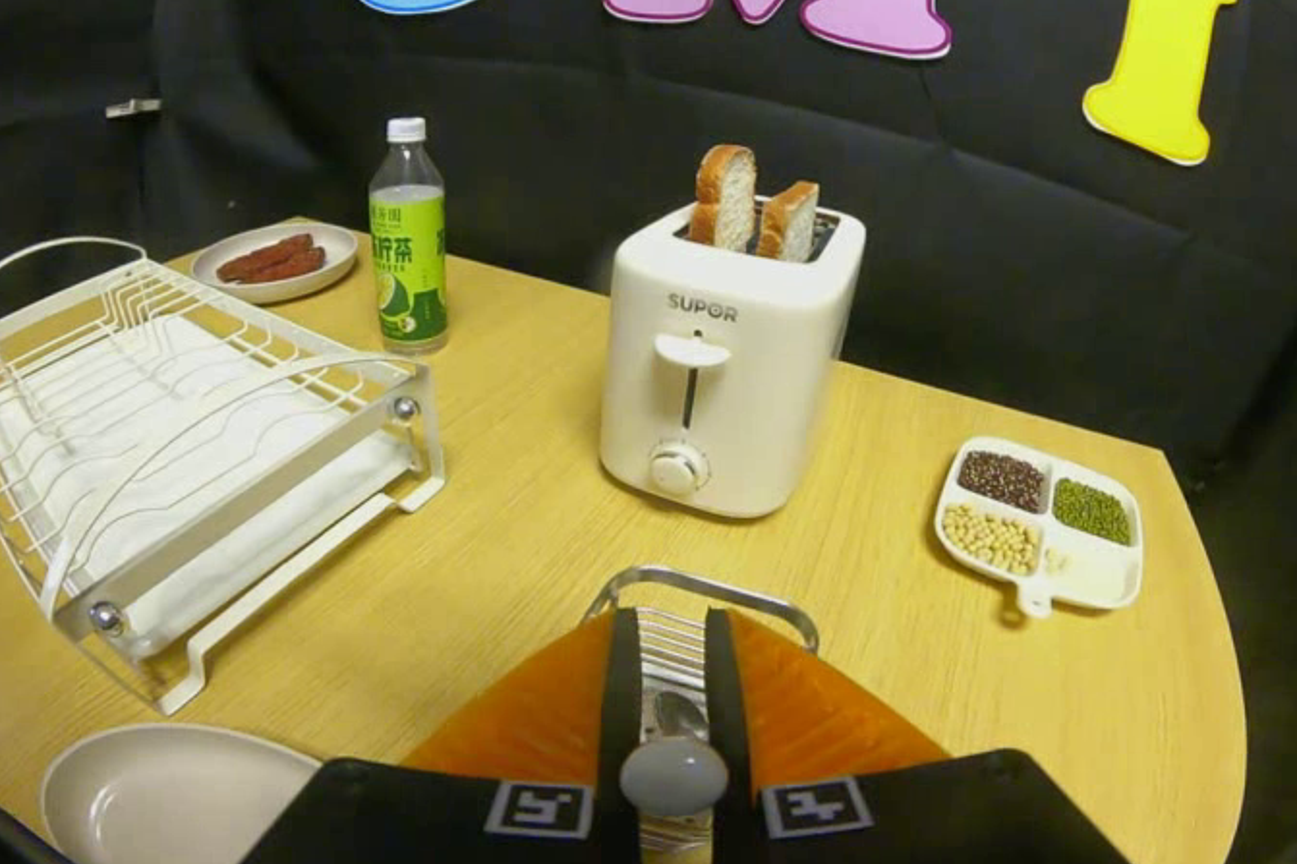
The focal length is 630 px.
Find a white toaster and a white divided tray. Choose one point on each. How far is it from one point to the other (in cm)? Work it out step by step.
White toaster: pixel (727, 319), depth ≈ 30.6 cm
White divided tray: pixel (1089, 575), depth ≈ 31.6 cm
Offset in the image plane ≈ 29.3 cm
Depth offset = 31.6 - 30.6 = 1.0 cm
Straight-line distance = sqrt(offset in the image plane^2 + depth offset^2) = sqrt(29.3^2 + 1.0^2) = 29.3 cm
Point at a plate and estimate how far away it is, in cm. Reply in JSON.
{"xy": [331, 236], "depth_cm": 66.5}
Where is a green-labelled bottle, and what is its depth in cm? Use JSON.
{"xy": [408, 194], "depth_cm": 42.8}
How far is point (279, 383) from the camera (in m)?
0.408
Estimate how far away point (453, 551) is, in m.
0.312
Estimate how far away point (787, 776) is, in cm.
7.1
